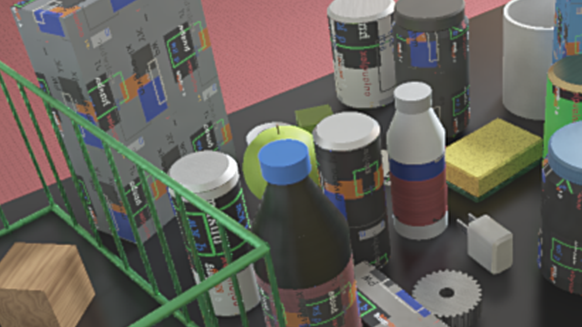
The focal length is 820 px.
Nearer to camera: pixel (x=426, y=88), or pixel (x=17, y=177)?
pixel (x=426, y=88)
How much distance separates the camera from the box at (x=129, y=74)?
about 72.4 cm
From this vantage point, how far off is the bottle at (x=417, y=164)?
about 68.3 cm
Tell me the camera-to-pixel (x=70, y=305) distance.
about 69.3 cm
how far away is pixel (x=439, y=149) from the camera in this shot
about 68.4 cm
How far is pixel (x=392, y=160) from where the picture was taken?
about 69.5 cm
